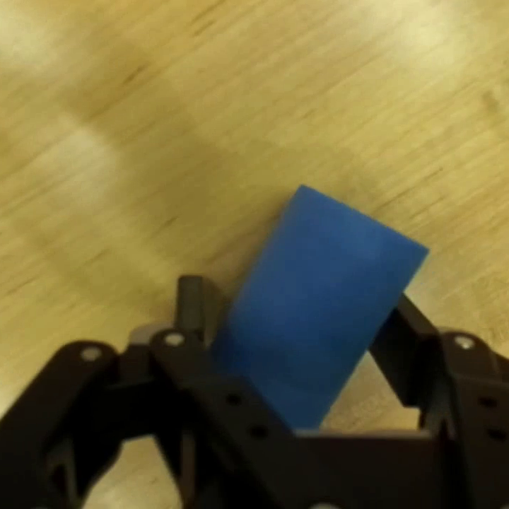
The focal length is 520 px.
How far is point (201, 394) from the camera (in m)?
0.095
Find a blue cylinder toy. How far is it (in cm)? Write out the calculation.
Position in the image: (321, 304)
Opposite edges: (250, 269), (369, 344)
Size in pixels = sqrt((369 - 250)^2 + (344 - 269)^2) = 141 px
Real size: about 3.8 cm
Distance = focal length * real size / size in pixels = 520 * 3.8 / 141 = 14.0 cm
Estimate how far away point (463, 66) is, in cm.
15.2
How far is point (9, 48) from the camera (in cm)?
14.6
